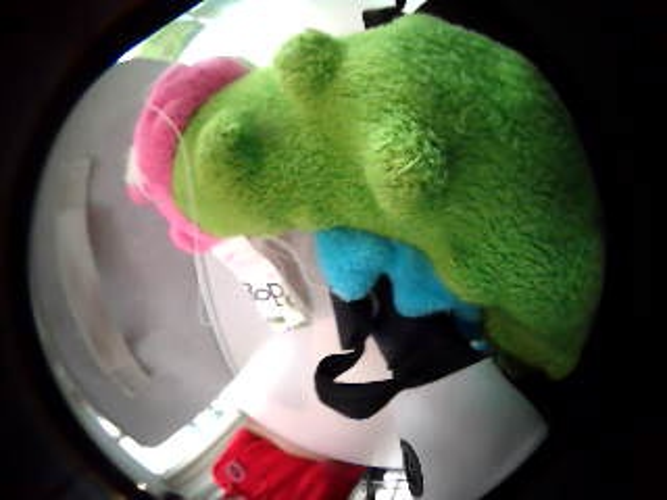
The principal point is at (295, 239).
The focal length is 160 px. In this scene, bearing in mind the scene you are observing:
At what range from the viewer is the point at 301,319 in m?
0.10
